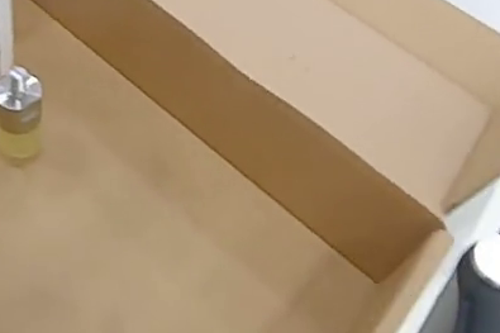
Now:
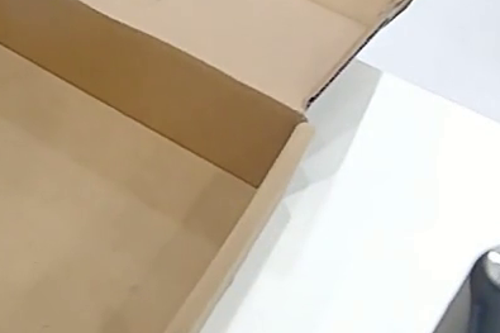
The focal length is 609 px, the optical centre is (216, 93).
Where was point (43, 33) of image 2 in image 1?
[170, 74]
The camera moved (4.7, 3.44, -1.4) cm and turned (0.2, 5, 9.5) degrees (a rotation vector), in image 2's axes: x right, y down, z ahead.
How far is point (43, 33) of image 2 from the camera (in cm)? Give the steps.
In image 1: (170, 74)
Lens distortion: small
With the camera's turn undone = (170, 74) rotated by (-0.2, -5, -9.5) degrees = (114, 88)
Disparity in x = 114 - 43 = 71 px
Pixels from centre = 114 - 216 = -102 px
Depth = (focal length * move right - pixels from centre * move ahead) / disparity = (609 * 4.7 - (-102) * (-1.4)) / 71 = (2862.3 - 142.8) / 71 = 2719.5 / 71 = 38.3 cm
